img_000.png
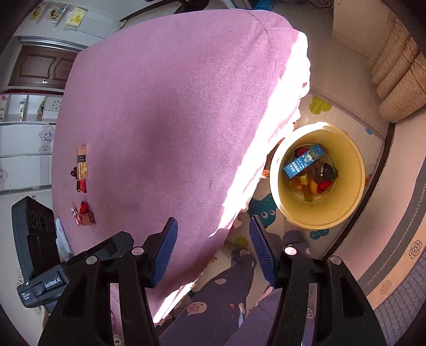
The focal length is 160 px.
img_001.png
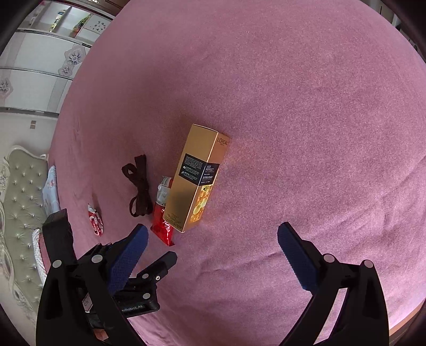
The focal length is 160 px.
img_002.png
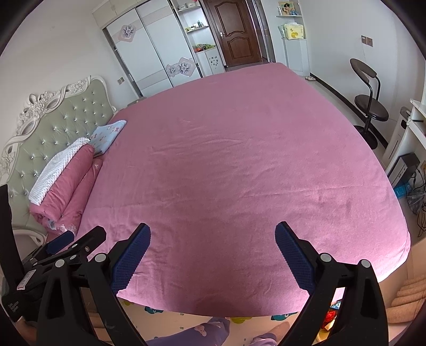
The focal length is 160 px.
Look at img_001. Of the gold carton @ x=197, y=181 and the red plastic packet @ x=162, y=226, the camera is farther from the red plastic packet.
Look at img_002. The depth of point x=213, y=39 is 212.4cm.
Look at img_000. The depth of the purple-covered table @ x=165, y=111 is 25.3cm.
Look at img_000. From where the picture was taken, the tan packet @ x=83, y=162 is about 45.4cm away.
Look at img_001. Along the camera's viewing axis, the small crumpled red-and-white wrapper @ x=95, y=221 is 35.2cm out.
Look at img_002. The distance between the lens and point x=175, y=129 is 94.9cm.
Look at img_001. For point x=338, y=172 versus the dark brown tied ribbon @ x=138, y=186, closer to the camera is point x=338, y=172.
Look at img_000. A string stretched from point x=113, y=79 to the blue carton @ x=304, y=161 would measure 69.3cm.
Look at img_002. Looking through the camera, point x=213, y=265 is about 42.1cm away.
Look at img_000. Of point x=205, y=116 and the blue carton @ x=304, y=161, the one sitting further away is the blue carton @ x=304, y=161.
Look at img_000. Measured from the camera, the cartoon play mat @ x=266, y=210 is 69.2cm away.
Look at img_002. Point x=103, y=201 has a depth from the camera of 77.4cm.
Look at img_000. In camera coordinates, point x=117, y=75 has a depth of 34.7cm.
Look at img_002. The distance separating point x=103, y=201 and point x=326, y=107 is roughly 136.0cm.
